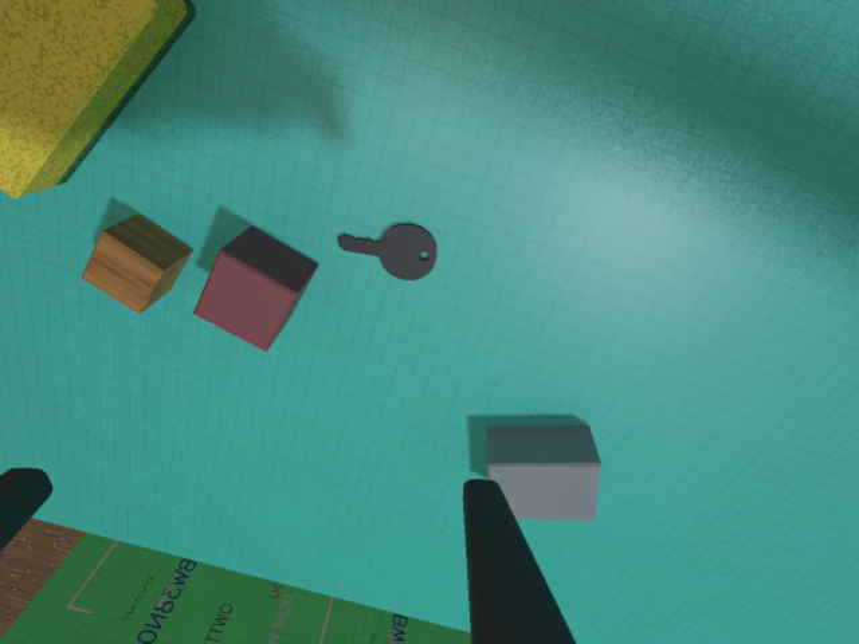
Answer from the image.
jaw alignment to the sponge located at (73, 78) - Left: 9 centimetres, then up: 6 centimetres
distance camera to the sponge located at (73, 78) - 17 centimetres
distance from fingertips to the block located at (545, 470) - 17 centimetres
